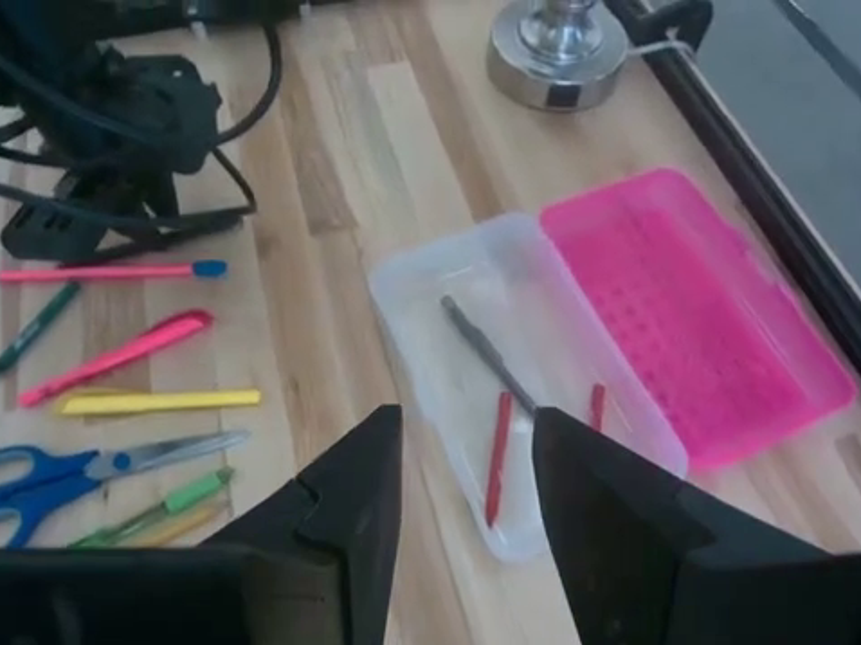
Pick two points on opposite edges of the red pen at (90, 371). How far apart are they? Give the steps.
Physical size: about 13.7 cm
Edges: (21, 406), (206, 313)
Size in the image = sqrt((206 - 21)^2 + (406 - 313)^2) = 207 px
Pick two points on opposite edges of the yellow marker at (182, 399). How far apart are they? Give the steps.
Physical size: about 13.4 cm
Edges: (58, 406), (259, 396)
Size in the image = sqrt((259 - 58)^2 + (406 - 396)^2) = 201 px
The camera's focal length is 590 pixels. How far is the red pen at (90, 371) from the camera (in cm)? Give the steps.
Depth = focal length * physical size / size in the image = 590 * 13.7 / 207 = 39.0 cm
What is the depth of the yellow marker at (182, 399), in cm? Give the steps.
Depth = focal length * physical size / size in the image = 590 * 13.4 / 201 = 39.3 cm
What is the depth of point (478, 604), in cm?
34.8
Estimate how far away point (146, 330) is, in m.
0.421
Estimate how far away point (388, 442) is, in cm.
8.9
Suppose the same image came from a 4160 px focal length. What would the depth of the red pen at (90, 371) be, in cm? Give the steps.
Depth = focal length * physical size / size in the image = 4160 * 13.7 / 207 = 275.3 cm
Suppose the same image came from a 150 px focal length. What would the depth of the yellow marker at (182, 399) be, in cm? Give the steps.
Depth = focal length * physical size / size in the image = 150 * 13.4 / 201 = 10.0 cm
